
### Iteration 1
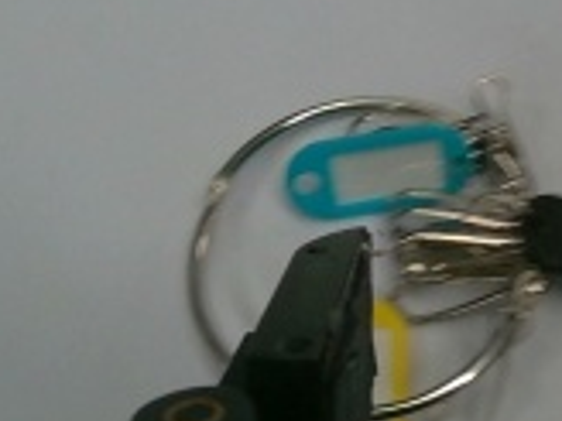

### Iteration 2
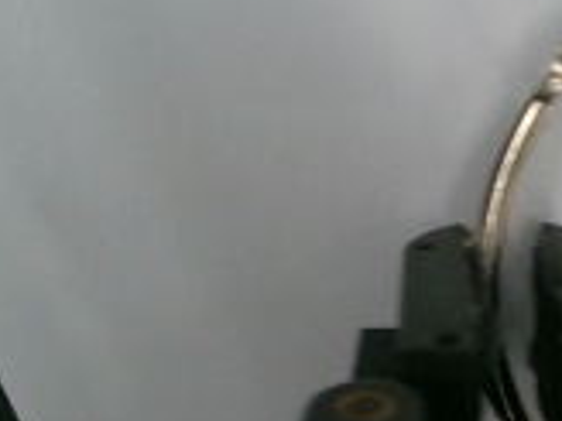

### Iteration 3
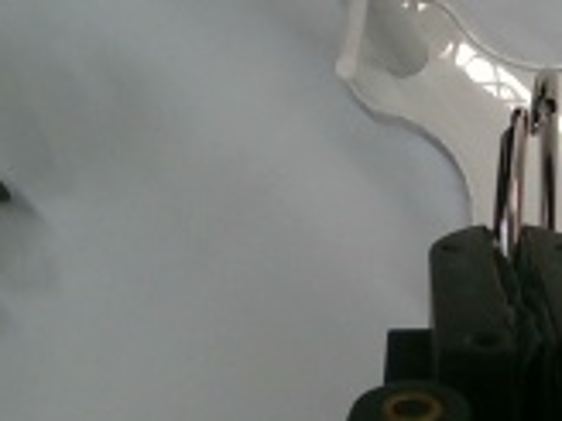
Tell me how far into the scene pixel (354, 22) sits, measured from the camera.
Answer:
Roughly 26.1 cm
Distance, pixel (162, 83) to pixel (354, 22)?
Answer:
Roughly 16.6 cm
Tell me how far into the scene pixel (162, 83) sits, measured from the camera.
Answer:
Roughly 40.4 cm
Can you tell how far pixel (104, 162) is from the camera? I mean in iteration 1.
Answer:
Roughly 21.6 cm
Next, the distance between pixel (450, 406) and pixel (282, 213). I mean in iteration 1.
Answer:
Roughly 6.7 cm
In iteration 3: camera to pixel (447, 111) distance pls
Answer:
Roughly 32.3 cm
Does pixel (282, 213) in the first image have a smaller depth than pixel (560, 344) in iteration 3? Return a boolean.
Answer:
False
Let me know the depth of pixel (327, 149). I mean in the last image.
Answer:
Roughly 35.7 cm
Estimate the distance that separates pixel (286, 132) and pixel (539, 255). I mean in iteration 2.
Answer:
Roughly 4.2 cm
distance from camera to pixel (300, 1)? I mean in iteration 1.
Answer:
Roughly 22.3 cm
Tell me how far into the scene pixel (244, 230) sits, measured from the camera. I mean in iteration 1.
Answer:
Roughly 20.3 cm
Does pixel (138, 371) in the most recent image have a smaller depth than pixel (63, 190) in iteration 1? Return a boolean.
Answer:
False
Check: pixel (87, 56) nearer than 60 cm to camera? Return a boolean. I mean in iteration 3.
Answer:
True
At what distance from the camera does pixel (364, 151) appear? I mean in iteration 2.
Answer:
Roughly 11.1 cm
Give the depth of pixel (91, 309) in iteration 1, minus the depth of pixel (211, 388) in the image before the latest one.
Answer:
8.3 cm
